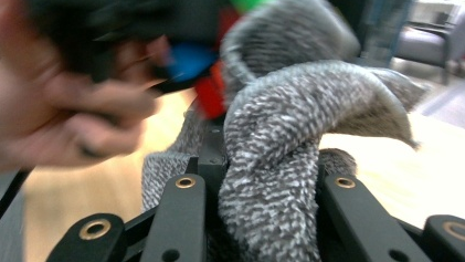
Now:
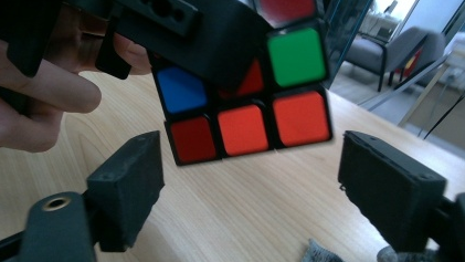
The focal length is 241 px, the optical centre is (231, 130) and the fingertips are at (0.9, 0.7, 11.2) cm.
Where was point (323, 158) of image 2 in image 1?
[376, 175]
